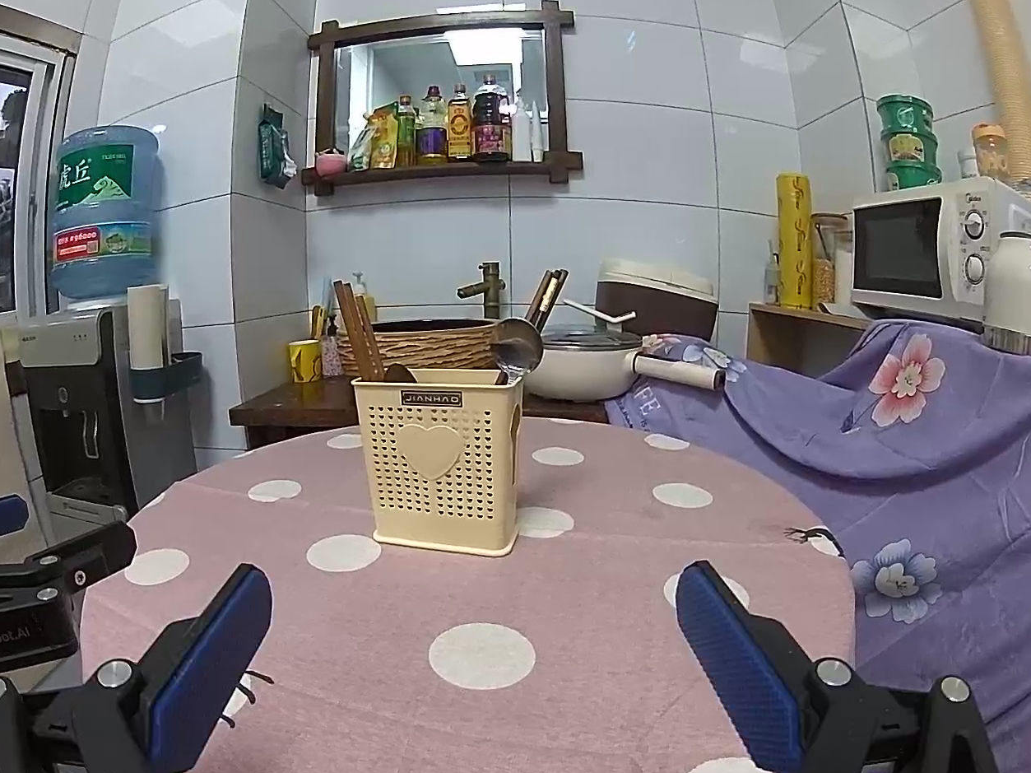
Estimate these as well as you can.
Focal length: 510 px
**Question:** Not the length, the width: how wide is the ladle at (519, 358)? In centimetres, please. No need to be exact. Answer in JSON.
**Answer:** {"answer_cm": 4}

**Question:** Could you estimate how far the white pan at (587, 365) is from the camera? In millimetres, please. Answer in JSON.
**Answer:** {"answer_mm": 933}

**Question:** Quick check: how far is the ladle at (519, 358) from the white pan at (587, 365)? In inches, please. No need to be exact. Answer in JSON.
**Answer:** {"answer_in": 22}

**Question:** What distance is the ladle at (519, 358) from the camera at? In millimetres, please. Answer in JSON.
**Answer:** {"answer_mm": 417}

